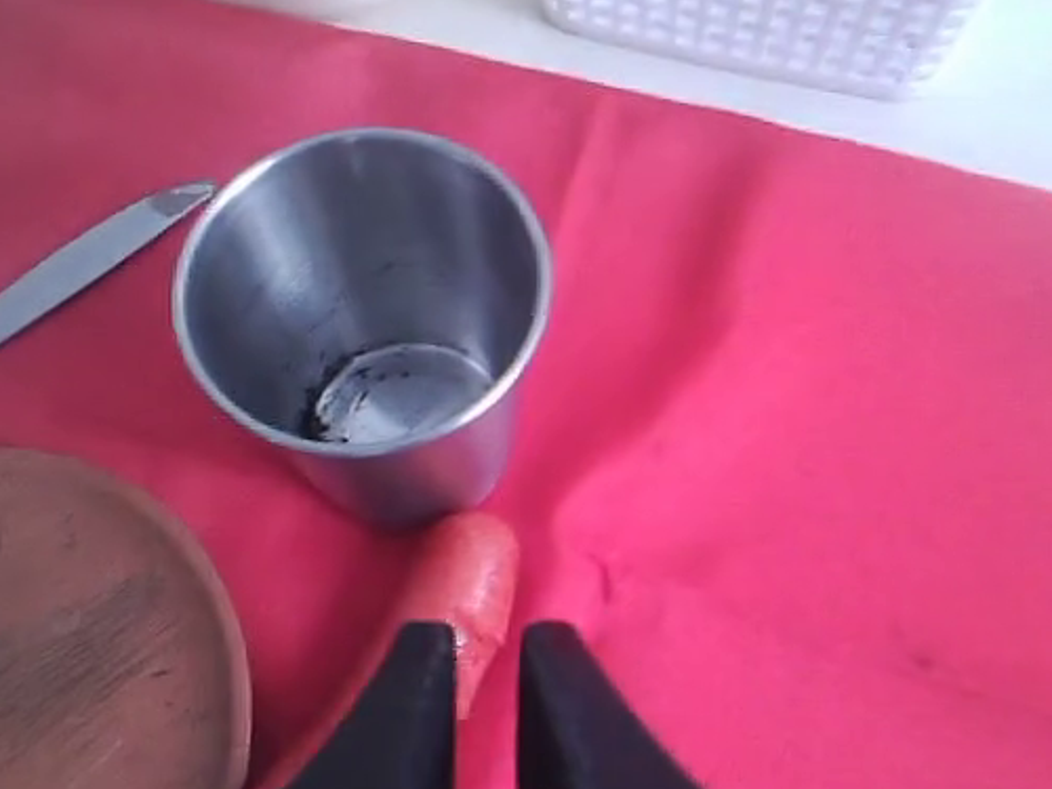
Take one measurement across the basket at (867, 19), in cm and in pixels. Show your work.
Real size ≈ 12.1 cm
Edges: (554, 22), (966, 22)
Size in the image = 966 - 554 = 412 px
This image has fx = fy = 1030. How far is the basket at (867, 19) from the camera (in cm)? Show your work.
Depth = focal length × real size / size in the image = 1030 × 12.1 / 412 = 30.2 cm
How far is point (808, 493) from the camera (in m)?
0.27
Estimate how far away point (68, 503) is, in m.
0.27
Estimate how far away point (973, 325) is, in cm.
28.0
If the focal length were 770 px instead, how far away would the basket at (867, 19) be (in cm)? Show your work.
Depth = focal length × real size / size in the image = 770 × 12.1 / 412 = 22.6 cm
